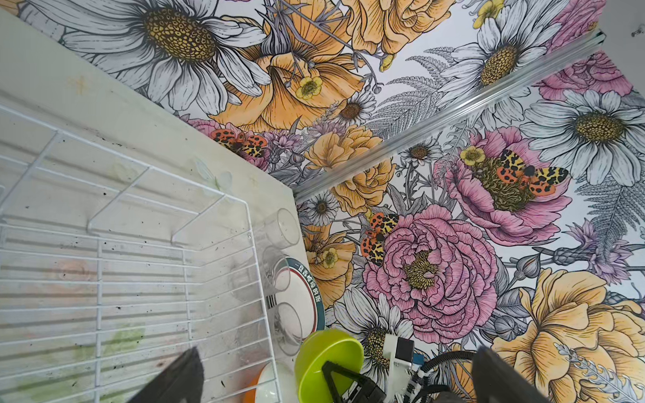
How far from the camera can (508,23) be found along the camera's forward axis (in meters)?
0.61

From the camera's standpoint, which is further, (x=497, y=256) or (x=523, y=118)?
(x=523, y=118)

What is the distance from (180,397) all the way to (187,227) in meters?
0.45

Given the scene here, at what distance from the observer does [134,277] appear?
1.255 ft

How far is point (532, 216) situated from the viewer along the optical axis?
0.66 m

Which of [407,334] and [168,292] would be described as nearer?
[168,292]

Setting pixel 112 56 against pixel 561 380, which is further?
pixel 561 380

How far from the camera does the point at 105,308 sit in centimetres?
33.9

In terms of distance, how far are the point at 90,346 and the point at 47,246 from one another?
112mm

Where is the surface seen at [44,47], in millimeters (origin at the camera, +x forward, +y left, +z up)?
(407, 380, 198)

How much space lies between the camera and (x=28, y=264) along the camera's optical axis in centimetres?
29.8

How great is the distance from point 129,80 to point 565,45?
103.1cm

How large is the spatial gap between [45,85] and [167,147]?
16.8cm

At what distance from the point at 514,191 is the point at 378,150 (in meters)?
0.40

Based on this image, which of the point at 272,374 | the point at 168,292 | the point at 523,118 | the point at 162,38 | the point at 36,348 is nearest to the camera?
the point at 36,348

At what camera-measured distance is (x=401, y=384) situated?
0.40 m

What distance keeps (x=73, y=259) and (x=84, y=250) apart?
0.048ft

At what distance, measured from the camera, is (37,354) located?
0.28m

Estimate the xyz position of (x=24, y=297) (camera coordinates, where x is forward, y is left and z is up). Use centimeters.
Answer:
(28.6, 29.0, -8.9)

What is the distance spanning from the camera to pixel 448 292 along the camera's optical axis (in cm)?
70.7

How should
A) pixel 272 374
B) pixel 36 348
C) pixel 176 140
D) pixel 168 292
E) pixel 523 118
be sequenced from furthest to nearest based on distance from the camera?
pixel 523 118
pixel 176 140
pixel 272 374
pixel 168 292
pixel 36 348

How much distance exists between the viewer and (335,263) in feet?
2.88

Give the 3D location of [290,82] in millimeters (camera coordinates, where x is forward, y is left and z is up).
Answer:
(606, 68, 240)
